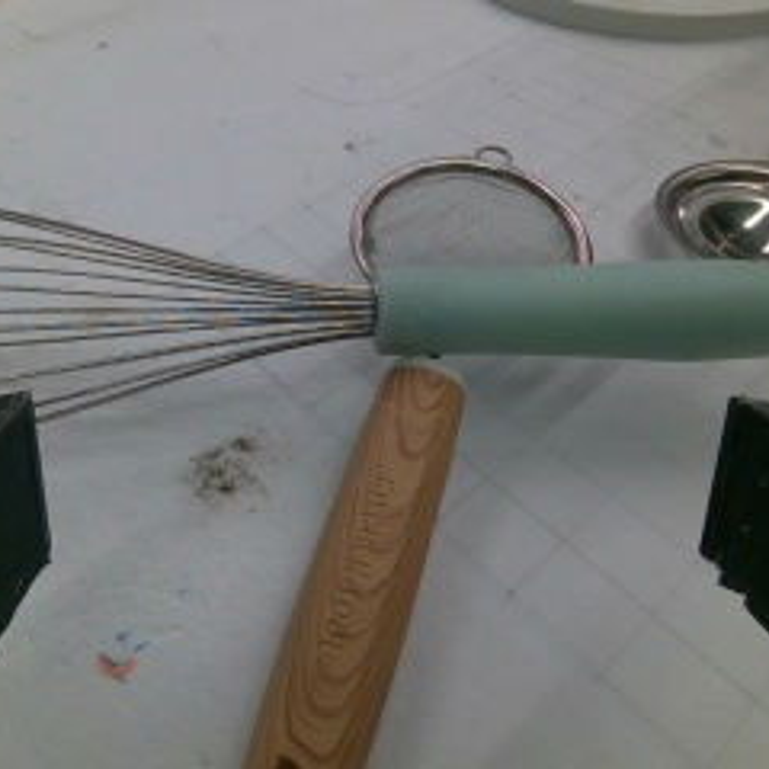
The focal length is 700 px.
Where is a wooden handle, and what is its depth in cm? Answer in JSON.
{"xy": [357, 594], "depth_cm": 13.9}
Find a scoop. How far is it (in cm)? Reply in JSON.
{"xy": [744, 209], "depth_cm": 23.0}
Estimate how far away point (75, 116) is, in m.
0.301
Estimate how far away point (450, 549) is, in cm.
16.6
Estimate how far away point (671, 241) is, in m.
0.232
